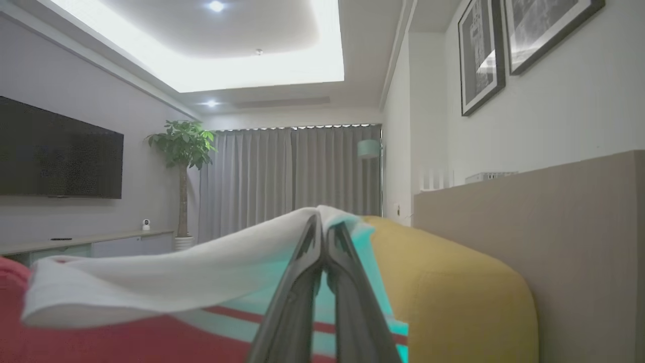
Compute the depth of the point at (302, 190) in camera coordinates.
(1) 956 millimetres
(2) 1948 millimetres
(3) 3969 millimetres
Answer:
3
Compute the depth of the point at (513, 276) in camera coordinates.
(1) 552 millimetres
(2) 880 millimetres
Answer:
1
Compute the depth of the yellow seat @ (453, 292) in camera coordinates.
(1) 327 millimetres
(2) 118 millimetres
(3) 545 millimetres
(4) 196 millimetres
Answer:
3
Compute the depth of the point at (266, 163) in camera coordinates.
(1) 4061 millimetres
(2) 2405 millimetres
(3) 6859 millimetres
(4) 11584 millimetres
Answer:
1
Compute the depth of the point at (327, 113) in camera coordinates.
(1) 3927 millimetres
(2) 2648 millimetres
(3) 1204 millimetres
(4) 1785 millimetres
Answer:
1
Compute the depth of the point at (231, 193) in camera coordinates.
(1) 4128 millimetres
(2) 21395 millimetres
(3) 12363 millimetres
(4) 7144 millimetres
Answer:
1
